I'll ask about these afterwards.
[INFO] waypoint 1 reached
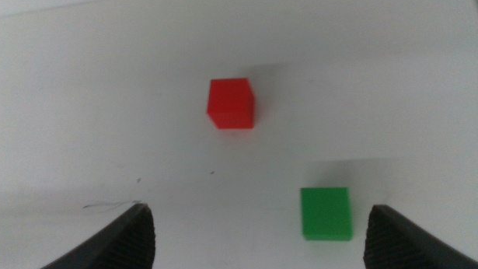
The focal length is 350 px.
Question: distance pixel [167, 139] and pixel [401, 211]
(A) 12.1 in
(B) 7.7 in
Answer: (A)

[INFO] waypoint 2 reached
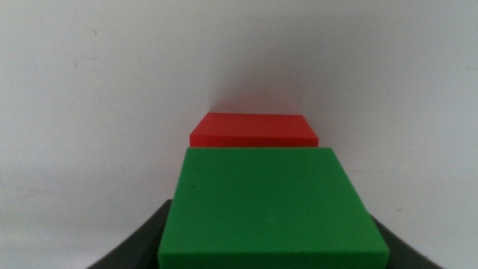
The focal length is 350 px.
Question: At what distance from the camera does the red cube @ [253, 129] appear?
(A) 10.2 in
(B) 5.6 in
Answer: (B)

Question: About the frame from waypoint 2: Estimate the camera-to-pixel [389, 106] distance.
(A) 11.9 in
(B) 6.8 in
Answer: (B)

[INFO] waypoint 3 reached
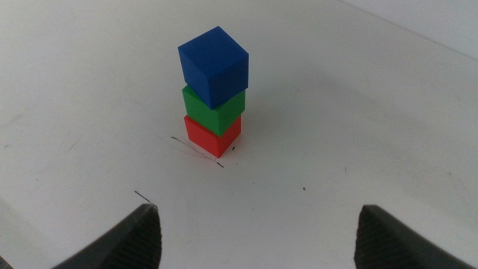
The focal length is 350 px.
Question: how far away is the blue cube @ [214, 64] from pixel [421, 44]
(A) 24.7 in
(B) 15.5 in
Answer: (B)

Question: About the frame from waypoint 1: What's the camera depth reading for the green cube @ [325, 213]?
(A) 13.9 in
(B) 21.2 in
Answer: (A)

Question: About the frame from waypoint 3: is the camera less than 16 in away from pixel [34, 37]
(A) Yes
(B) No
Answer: (B)

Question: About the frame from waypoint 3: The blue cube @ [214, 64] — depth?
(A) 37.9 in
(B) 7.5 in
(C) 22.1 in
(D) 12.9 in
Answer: (D)

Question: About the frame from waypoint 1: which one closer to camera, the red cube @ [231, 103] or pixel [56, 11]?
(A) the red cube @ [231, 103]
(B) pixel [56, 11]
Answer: (A)

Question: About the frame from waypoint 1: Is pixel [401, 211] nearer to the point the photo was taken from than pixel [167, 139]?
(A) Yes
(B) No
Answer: (A)

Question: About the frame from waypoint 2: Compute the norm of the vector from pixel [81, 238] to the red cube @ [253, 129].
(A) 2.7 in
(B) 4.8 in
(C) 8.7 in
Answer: (B)

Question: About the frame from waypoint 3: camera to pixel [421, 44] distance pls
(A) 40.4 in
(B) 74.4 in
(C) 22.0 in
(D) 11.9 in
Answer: (C)

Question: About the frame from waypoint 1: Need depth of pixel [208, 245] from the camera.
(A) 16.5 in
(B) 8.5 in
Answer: (A)

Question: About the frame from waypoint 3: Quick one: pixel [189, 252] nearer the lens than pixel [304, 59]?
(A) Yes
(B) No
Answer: (A)

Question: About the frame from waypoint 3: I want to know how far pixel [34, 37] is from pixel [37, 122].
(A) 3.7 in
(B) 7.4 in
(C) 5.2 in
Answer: (B)

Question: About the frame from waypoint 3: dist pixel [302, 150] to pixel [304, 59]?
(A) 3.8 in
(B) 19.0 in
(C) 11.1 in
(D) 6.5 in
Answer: (D)

